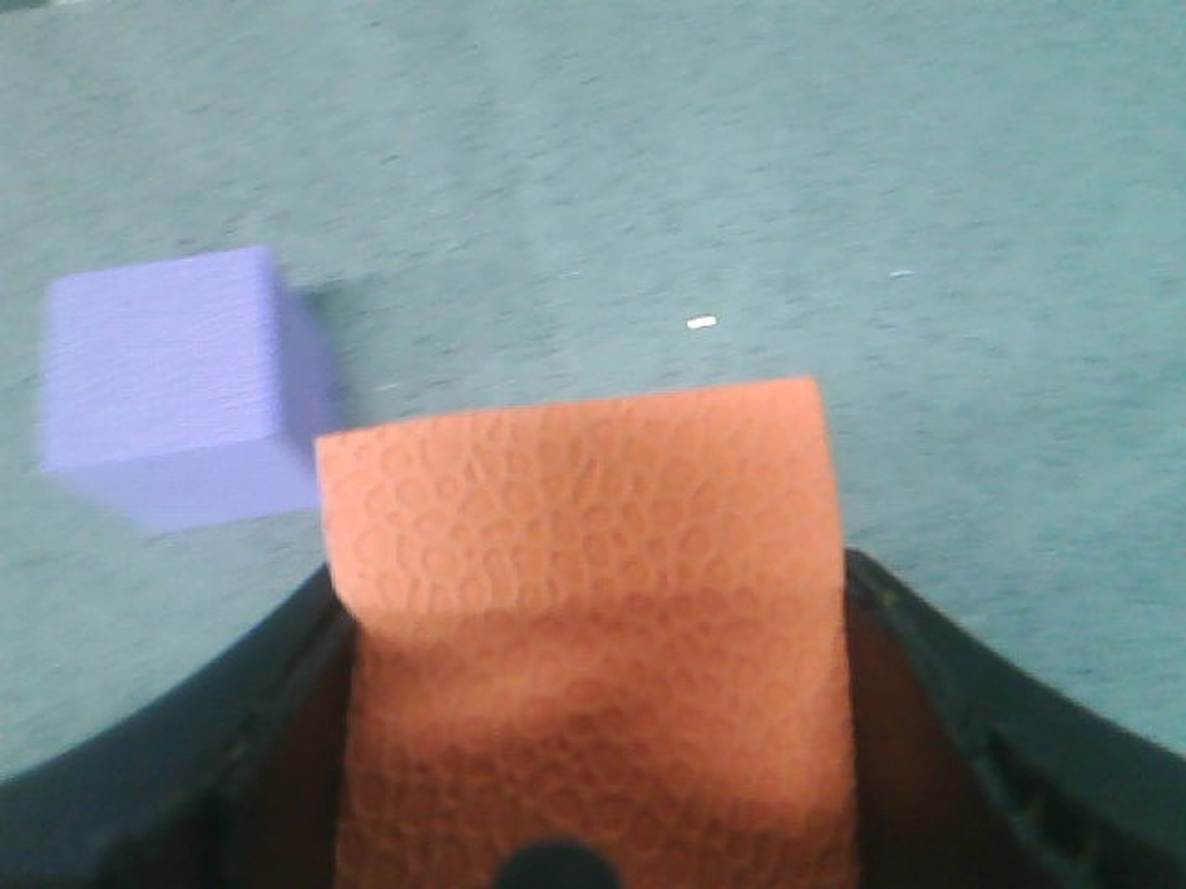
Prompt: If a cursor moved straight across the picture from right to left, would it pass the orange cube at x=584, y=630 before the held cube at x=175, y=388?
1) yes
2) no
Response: 1

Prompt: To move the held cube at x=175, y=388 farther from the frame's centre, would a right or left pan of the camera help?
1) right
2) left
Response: 1

